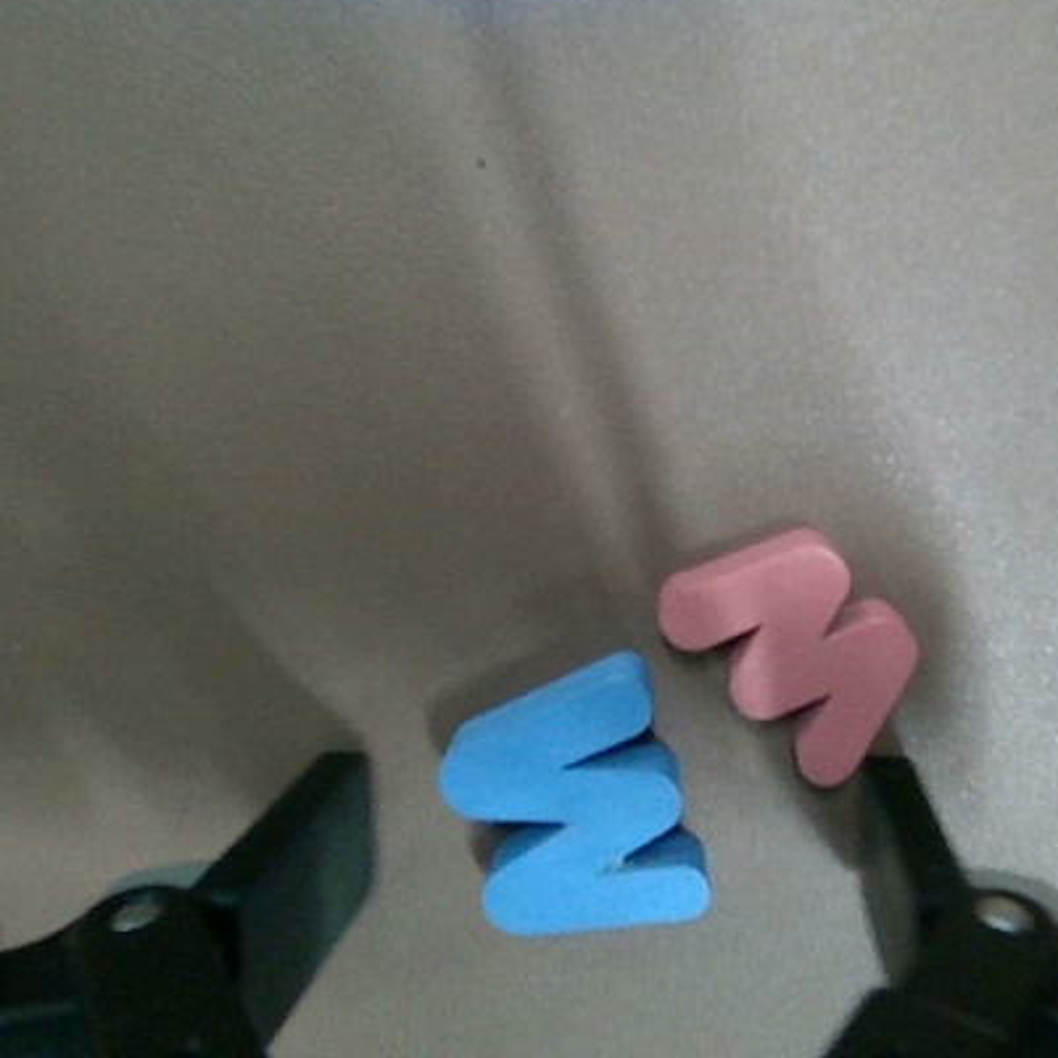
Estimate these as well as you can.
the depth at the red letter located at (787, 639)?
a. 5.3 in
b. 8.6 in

a

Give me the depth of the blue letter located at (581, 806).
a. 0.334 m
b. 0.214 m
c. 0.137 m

c

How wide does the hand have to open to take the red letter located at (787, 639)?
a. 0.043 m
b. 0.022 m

b

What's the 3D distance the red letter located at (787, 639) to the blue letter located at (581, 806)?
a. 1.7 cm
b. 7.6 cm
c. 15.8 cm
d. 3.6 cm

d

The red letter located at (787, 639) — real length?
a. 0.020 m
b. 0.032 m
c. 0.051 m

b

